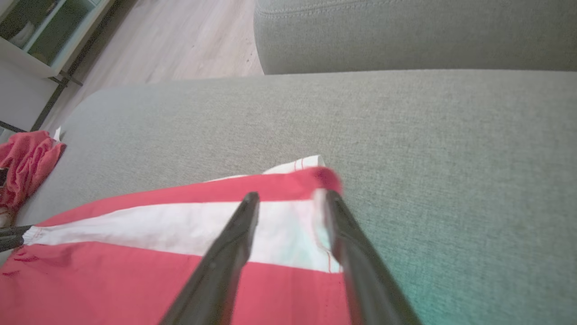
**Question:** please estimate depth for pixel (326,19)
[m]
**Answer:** 0.292 meters

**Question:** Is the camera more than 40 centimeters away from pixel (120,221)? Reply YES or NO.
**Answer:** NO

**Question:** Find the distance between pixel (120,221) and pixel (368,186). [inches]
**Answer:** 7.2 inches

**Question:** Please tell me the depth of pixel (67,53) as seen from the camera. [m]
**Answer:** 1.411 meters

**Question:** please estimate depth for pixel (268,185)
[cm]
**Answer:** 15.4 centimeters

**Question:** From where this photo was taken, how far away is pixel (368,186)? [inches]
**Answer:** 5.3 inches

